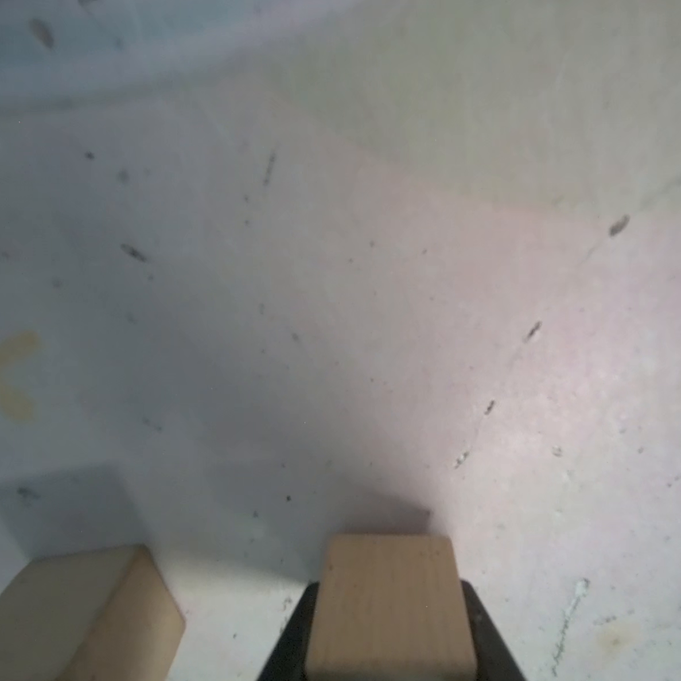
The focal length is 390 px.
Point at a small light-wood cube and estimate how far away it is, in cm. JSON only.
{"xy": [390, 634], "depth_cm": 6.9}
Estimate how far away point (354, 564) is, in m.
0.083
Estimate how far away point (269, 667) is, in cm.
6.8
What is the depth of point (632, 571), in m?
0.102
